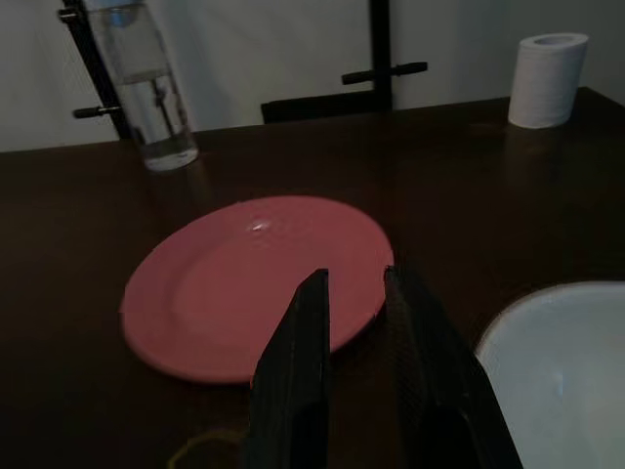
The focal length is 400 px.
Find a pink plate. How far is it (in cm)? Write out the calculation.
Position in the image: (207, 300)
Edge pixels: (125, 334), (387, 239)
Apparent size = √((387 - 125)² + (334 - 239)²) = 279 px
Physical size ≈ 19.5 cm
Depth = focal length × physical size / apparent size = 400 × 19.5 / 279 = 28.0 cm
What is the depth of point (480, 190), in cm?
38.4
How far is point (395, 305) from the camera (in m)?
0.088
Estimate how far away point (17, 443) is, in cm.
22.7
